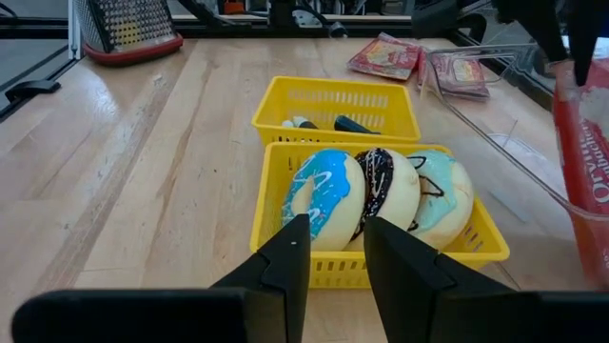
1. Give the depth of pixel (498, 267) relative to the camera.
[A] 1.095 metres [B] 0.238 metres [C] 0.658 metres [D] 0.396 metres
[B] 0.238 metres
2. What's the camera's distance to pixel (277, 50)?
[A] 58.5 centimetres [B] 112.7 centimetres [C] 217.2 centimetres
[A] 58.5 centimetres
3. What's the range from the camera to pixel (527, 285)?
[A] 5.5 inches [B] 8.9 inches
[B] 8.9 inches
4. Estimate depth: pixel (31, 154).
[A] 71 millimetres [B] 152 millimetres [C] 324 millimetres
[C] 324 millimetres
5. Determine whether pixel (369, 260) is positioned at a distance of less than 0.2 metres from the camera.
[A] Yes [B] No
[A] Yes
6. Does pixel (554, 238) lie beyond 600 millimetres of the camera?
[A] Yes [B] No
[B] No
